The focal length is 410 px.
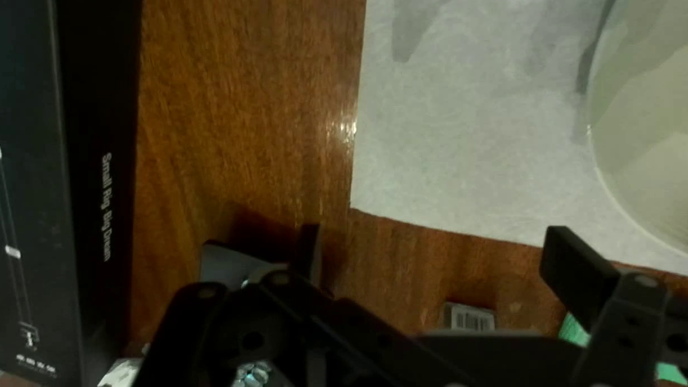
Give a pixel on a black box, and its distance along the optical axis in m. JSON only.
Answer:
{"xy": [93, 131], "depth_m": 0.245}

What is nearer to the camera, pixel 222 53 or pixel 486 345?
pixel 486 345

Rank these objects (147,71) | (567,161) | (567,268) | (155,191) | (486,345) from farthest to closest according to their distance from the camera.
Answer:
1. (155,191)
2. (147,71)
3. (567,161)
4. (567,268)
5. (486,345)

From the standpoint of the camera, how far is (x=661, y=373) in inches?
11.35

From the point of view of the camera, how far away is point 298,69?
0.242m

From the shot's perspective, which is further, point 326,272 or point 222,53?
point 326,272

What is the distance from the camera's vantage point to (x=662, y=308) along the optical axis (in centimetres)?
9.8

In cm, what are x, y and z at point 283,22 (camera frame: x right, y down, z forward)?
(-3.3, -9.5, 22.9)

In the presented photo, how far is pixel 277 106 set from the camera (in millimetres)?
257

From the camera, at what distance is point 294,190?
28.8 cm

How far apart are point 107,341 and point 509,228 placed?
0.354 metres

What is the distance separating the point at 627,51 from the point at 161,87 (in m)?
0.259

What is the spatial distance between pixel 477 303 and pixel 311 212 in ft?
0.459

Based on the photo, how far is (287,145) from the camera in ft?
0.886

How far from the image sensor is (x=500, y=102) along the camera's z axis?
0.732 feet

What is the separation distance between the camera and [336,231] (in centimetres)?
29.9

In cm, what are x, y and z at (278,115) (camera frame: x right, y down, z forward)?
(-4.1, -4.9, 26.0)

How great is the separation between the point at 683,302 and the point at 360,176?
182 millimetres
